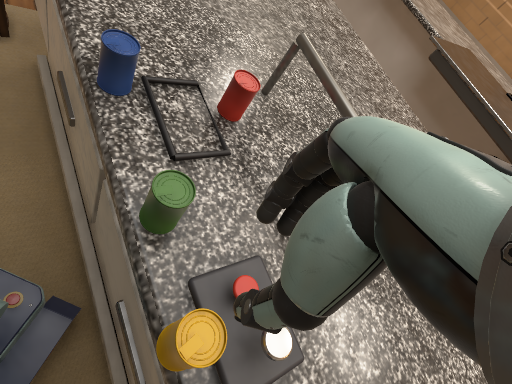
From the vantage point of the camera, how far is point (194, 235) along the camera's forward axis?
0.474 meters

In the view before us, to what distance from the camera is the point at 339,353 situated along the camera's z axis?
49.4 cm

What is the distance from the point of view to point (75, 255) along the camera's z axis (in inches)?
47.02

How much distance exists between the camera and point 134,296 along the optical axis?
480 millimetres

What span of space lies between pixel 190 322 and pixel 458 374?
0.589 m

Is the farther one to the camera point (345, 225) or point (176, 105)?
point (176, 105)

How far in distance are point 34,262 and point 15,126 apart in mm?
634

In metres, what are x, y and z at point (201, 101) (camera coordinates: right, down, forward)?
(-0.114, -0.189, 0.631)

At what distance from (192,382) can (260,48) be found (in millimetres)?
806

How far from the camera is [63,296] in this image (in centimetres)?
111.1

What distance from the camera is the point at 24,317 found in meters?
0.886

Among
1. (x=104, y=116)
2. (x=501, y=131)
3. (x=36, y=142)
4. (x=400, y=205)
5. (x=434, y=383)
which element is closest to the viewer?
(x=400, y=205)

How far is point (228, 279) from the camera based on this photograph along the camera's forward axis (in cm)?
44.4

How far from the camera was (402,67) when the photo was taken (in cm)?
218.4

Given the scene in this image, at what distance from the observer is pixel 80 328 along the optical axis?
3.572 ft

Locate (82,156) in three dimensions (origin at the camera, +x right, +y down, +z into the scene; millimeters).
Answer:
(-393, -80, 684)

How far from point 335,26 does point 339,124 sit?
1.299 metres

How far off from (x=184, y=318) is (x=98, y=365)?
1001 mm

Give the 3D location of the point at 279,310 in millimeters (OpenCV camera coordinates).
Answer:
(9, 43, 110)

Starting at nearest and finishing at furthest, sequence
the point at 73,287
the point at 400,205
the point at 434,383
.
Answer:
the point at 400,205 → the point at 434,383 → the point at 73,287

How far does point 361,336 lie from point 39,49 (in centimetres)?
196.0
